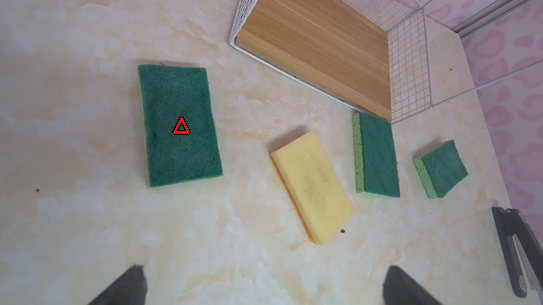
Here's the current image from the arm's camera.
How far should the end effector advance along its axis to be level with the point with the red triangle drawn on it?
16.8 centimetres
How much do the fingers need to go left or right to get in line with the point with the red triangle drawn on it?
7.8 centimetres to the left
